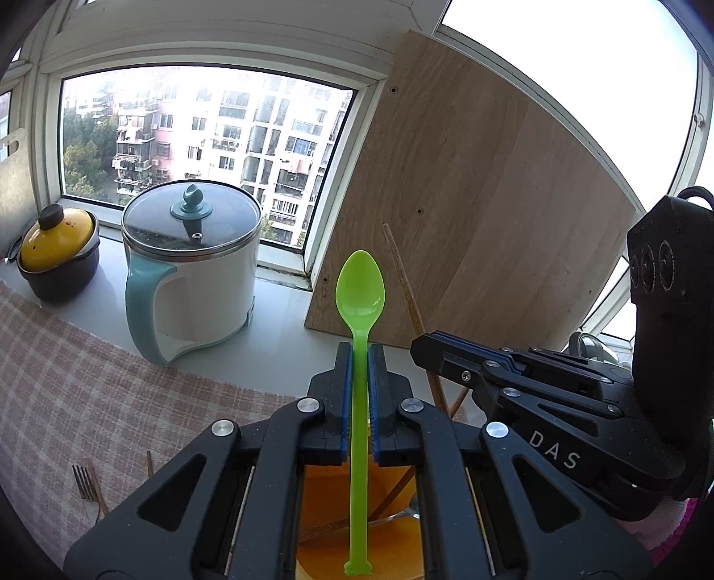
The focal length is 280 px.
- So how far away from us is point (284, 291) in this picture?
- 17.0 inches
- the camera and point (409, 116) less than 5.2 inches apart?
- no
- Identify whichever of point (513, 130) and point (248, 178) lies farther from the camera.
- point (248, 178)
- Estimate how far point (483, 133) lies from point (475, 231) in the physical scene.
- 5.0 inches
- What's the as-the-crow-flies distance from point (513, 130) to point (409, 116)?
- 5.4 inches
- nearer the camera? point (483, 133) or point (475, 231)
- point (483, 133)
- How far into the scene is point (264, 258), counting from the camera?
- 17.5 inches
